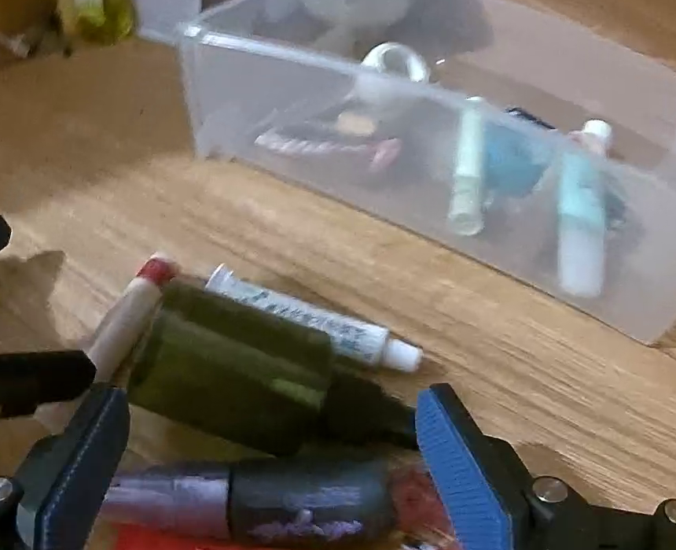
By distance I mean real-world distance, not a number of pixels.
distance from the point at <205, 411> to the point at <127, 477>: 0.033 m
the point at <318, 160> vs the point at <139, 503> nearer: the point at <139, 503>
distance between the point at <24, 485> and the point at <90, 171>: 0.217 m
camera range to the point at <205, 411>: 0.126 m
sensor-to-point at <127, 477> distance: 0.124 m
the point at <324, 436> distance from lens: 0.141 m
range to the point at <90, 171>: 0.241 m
